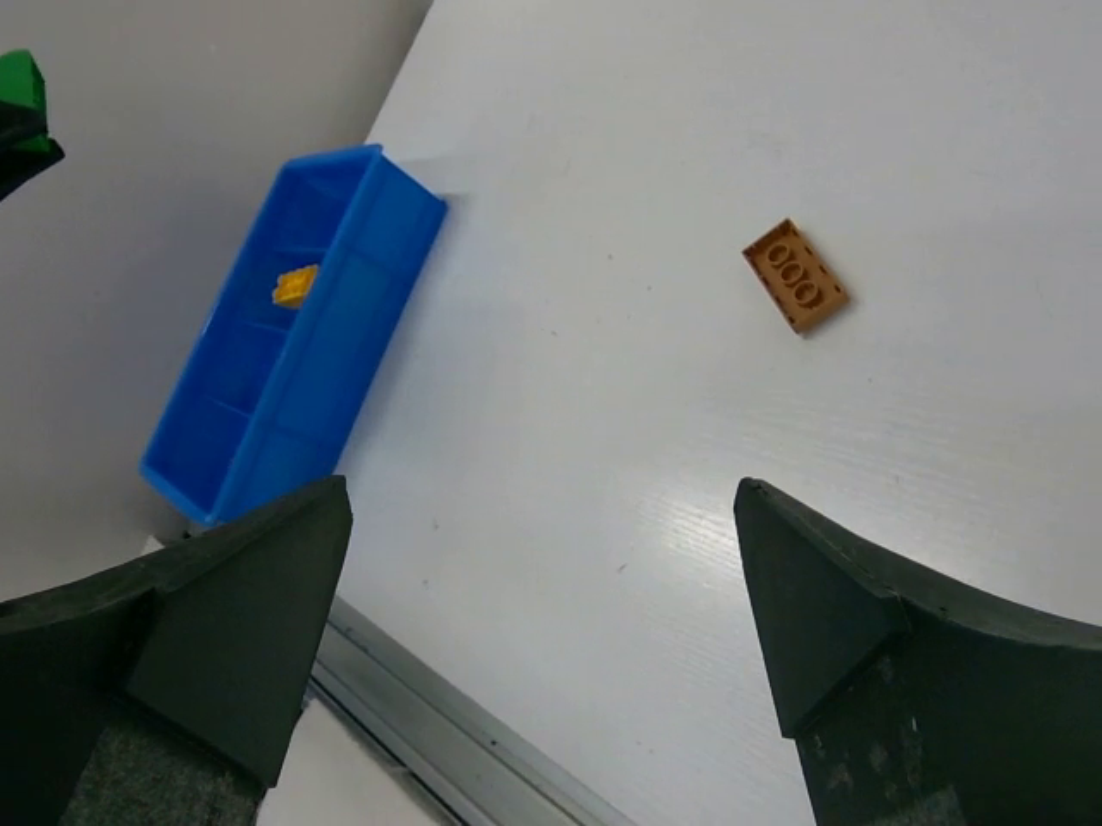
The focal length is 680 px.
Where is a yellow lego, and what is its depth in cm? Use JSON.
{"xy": [284, 296], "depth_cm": 65.9}
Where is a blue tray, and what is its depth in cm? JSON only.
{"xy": [272, 386], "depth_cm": 53.3}
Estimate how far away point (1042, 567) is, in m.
0.258
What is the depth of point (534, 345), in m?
0.485
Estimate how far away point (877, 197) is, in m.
0.359
